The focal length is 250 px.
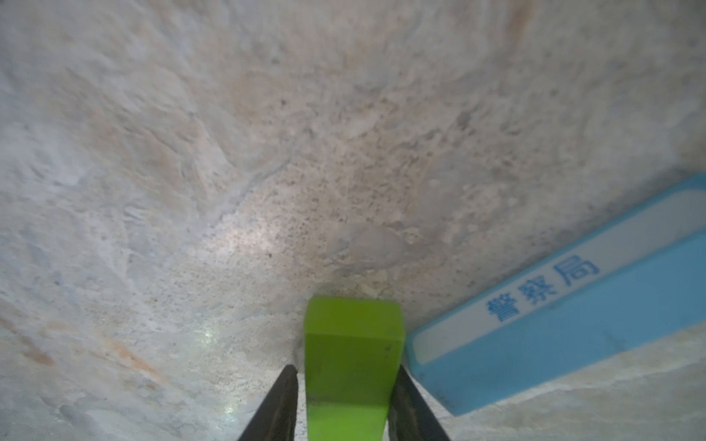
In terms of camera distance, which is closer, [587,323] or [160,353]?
[587,323]

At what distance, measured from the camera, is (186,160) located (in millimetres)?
66

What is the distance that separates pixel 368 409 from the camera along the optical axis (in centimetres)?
8.5

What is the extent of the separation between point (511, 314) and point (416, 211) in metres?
0.038

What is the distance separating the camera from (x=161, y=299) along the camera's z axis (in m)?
0.089

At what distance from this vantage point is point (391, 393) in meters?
0.081

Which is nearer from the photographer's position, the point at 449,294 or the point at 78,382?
the point at 449,294

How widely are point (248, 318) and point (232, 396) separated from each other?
5.1cm

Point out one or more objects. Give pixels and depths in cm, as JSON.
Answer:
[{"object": "light blue block", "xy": [554, 336], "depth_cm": 6.7}, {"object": "marble table", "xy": [228, 153], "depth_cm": 6.5}, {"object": "small lime green block", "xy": [352, 343], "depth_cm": 7.2}]

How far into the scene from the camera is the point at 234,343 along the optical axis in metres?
0.098

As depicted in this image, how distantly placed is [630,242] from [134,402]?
19.7 cm

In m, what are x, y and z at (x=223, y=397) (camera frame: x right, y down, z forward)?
(-0.056, 0.072, 0.116)

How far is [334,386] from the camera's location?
80 millimetres

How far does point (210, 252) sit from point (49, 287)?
66mm

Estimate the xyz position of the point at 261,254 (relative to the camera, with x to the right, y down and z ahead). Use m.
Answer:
(-0.026, 0.006, 0.078)

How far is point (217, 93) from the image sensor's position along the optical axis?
0.059 meters

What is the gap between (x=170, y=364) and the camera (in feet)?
0.351
